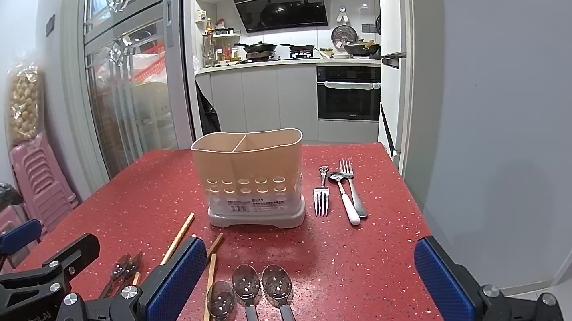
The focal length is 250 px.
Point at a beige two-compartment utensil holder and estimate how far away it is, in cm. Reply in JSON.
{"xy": [251, 176], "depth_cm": 32.6}
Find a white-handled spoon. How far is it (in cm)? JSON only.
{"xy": [344, 192], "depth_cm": 44.2}
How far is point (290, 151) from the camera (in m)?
0.317
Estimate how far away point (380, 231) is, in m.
0.348
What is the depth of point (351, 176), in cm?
50.0
